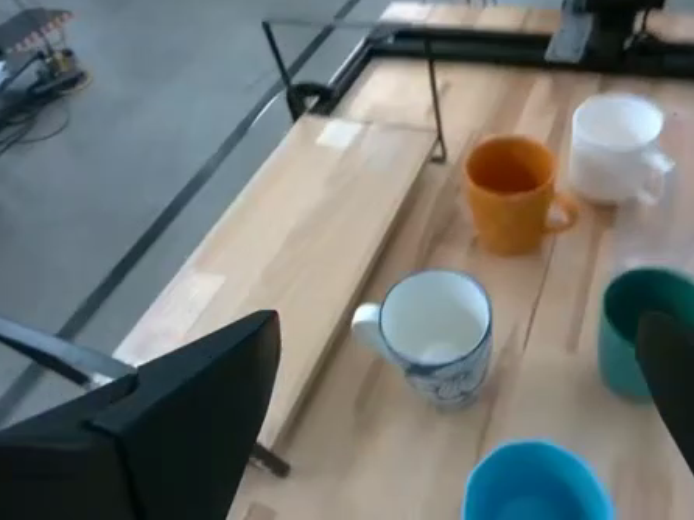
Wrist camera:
claw alignment to the blue mug at pixel (532, 483) = Right by 7 cm, down by 23 cm.
the orange ceramic mug at pixel (512, 217) forward offset from the fingertips along the gripper's axis = 36 cm.
the white mug at pixel (427, 327) fingertip range = 29 cm.
